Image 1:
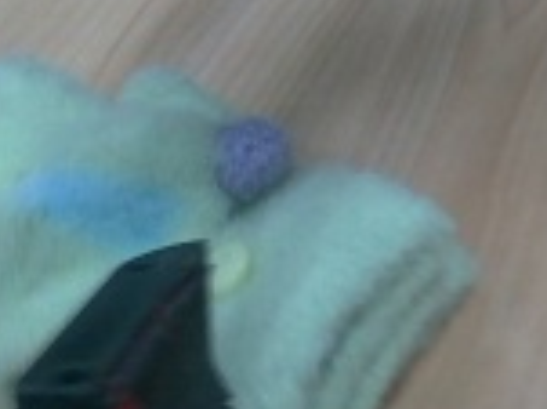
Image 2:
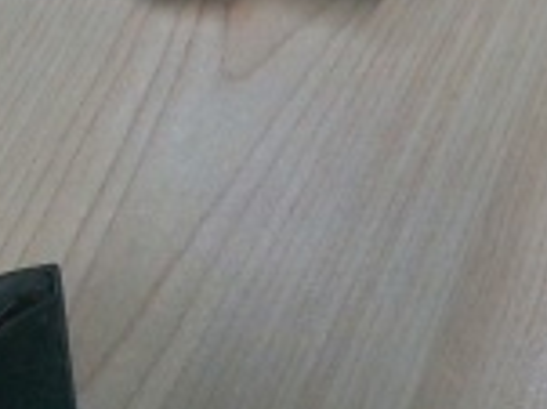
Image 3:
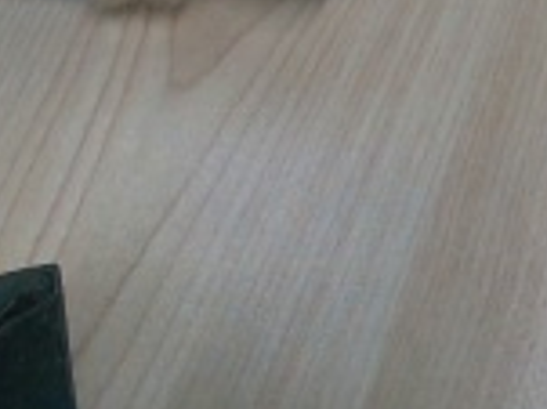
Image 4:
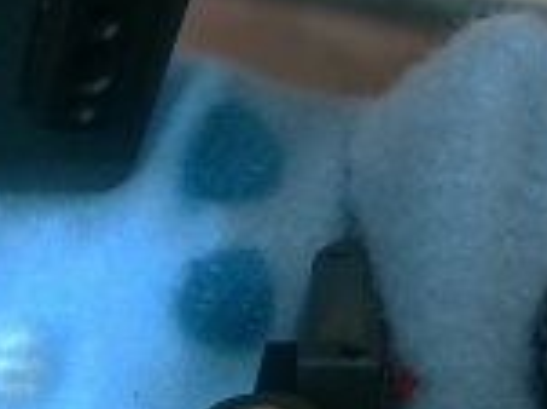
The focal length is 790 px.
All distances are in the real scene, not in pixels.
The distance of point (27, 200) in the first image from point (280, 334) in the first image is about 5.3 cm.
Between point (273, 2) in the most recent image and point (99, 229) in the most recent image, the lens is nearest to point (99, 229) in the most recent image.
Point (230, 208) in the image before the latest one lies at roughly 12.4 cm from the camera.
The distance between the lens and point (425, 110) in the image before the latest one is 12.6 cm.
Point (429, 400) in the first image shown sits 14.8 cm from the camera.
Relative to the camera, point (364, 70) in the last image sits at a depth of 17.0 cm.
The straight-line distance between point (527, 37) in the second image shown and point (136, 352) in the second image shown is 8.1 cm.
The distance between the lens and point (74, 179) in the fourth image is 10.4 cm.
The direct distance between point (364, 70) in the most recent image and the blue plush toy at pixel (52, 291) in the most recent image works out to 8.8 cm.
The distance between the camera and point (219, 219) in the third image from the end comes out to 12.4 cm.
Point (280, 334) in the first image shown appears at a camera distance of 13.1 cm.
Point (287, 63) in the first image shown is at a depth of 23.4 cm.
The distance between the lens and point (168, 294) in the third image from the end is 11.9 cm.
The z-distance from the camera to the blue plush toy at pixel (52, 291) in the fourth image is 11.0 cm.
